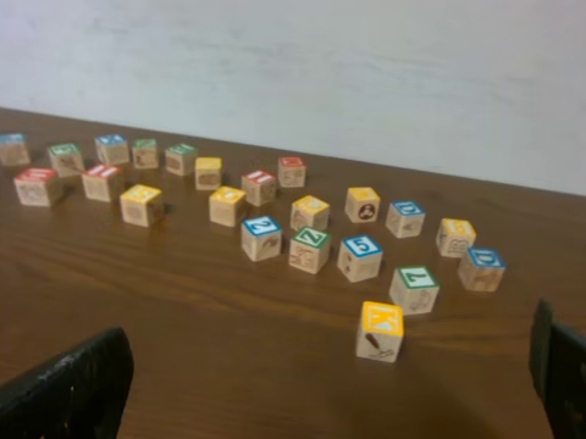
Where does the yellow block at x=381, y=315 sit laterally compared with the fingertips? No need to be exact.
4 centimeters to the right
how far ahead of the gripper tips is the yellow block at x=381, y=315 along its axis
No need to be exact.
17 centimeters
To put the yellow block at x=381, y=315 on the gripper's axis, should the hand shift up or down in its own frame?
down
